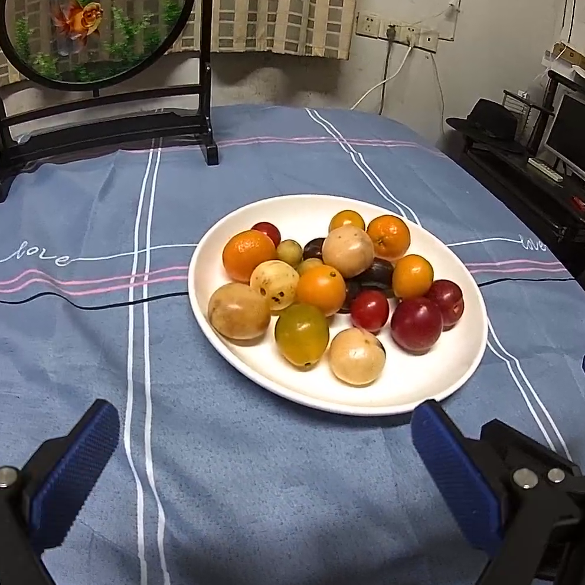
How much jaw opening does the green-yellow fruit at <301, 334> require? 3.8 centimeters.
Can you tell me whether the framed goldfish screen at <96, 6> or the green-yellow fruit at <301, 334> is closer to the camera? The green-yellow fruit.
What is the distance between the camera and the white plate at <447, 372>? 24.4 centimeters.
